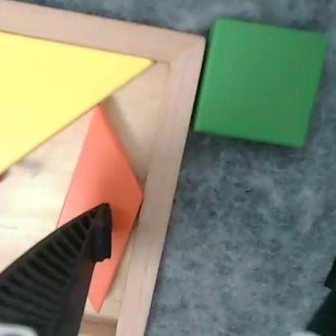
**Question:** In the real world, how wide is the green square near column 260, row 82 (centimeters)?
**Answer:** 3.6 centimeters.

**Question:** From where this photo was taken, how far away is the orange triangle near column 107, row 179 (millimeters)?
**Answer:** 135 millimeters.

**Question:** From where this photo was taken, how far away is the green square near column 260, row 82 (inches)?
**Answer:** 4.5 inches.

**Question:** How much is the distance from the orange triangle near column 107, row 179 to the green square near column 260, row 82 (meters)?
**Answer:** 0.063 meters.

